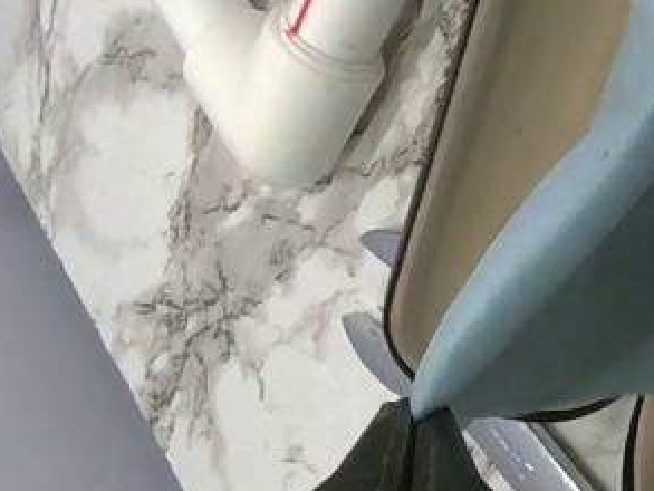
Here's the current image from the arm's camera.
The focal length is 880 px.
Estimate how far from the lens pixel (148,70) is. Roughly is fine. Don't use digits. thirty-five centimetres
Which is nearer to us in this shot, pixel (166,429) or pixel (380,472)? pixel (380,472)
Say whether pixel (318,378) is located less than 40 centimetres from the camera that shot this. yes
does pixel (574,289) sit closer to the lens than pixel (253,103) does yes
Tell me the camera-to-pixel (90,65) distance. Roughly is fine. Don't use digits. thirty-nine centimetres
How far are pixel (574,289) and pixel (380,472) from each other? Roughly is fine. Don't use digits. four centimetres
